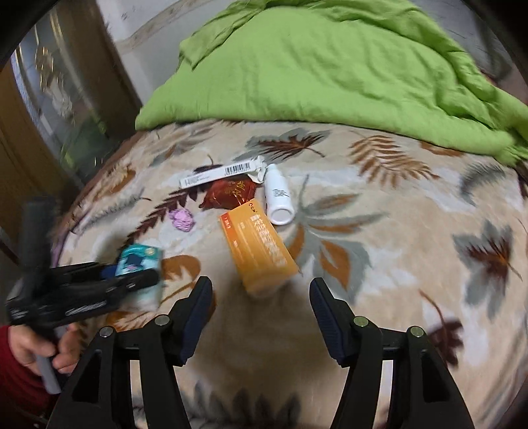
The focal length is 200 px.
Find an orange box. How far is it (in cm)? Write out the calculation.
Position in the image: (259, 244)
Edges: (233, 262), (279, 235)
Size in the image = sqrt((279 - 233)**2 + (262 - 235)**2) = 53 px
Actual size ~ 4.8 cm
Distance = focal length * actual size / size in the image = 200 * 4.8 / 53 = 18.1 cm
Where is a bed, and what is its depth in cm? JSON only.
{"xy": [181, 159], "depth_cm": 34.7}
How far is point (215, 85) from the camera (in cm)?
41.2
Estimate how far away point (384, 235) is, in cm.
17.8
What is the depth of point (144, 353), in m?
0.05
